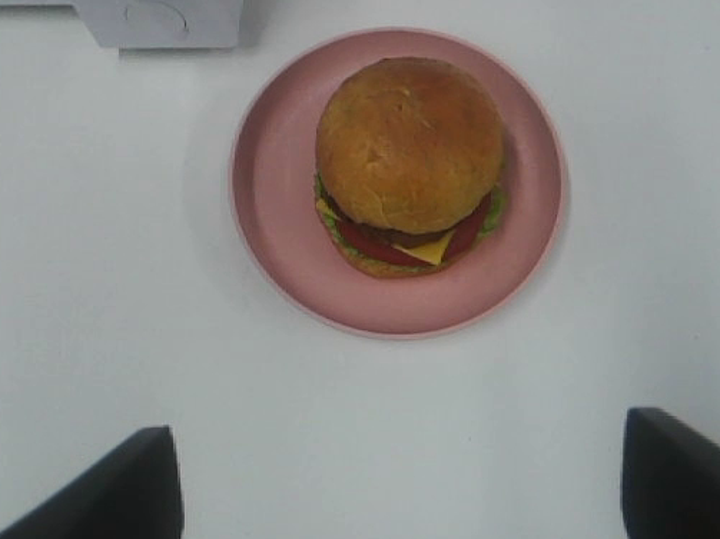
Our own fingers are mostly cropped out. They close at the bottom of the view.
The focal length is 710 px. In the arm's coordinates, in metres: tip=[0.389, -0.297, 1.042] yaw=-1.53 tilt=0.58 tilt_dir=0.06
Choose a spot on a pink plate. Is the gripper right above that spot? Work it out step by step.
Pink plate: at (276, 235)
Going straight down, the gripper lands at: (392, 458)
Error right in the picture ~ -0.072 m
Error up in the picture ~ 0.134 m
Picture right, in the arm's axes = (cos(yaw), sin(yaw)) = (cos(-1.53), sin(-1.53)) = (0.041, -0.999)
Picture up, in the arm's axes = (-sin(yaw), cos(yaw)) = (0.999, 0.041)
Move = error right * picture right + error up * picture up = -0.072 * (0.041, -0.999) + 0.134 * (0.999, 0.041) = (0.131, 0.077) m
Target = tip + move = (0.389, -0.297) + (0.131, 0.077) = (0.520, -0.220) m
Length of the move = sqrt(0.131**2 + 0.077**2) = 0.152 m
Lined up (within 0.02 m)? 0.152 >= 0.02, so no
